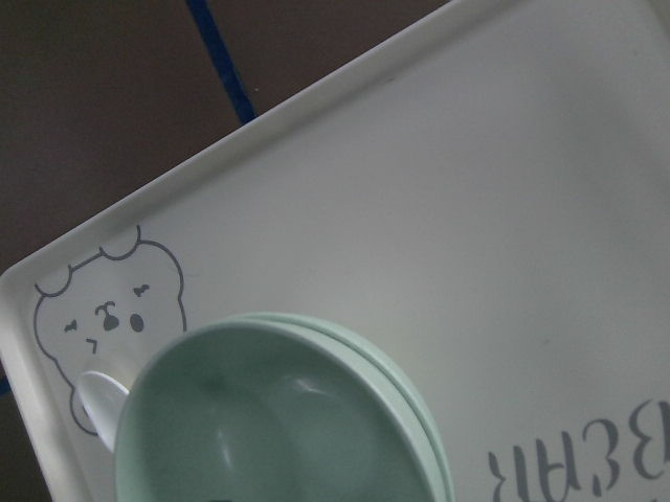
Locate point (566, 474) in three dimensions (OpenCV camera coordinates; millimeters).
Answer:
(98, 96, 205)

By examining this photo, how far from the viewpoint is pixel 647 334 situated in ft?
0.64

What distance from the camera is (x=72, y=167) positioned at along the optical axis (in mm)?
280

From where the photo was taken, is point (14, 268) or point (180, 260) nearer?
point (180, 260)

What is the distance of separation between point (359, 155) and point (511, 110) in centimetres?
6.9

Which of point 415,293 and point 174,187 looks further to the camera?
point 174,187

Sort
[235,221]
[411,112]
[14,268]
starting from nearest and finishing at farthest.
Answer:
[411,112] → [235,221] → [14,268]

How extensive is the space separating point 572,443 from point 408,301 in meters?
0.09

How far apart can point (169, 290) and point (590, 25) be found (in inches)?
9.23

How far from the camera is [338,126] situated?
230 mm

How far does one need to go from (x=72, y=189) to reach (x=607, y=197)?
277 millimetres

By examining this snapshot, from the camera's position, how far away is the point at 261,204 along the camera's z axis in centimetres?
24.4

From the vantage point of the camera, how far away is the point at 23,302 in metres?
0.29

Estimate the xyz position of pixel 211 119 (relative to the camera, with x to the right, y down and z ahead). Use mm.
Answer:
(-65, -68, 252)

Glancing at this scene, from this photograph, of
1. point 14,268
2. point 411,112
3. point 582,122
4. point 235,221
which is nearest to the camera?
point 582,122

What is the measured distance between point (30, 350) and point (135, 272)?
0.09 m

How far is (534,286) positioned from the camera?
207 millimetres

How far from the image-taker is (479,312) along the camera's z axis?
0.701 feet

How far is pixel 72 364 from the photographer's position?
0.28 metres

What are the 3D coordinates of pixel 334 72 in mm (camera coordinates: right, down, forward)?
(-1, -82, 224)

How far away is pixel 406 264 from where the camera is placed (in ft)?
0.73

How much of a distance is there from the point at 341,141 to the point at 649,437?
182mm
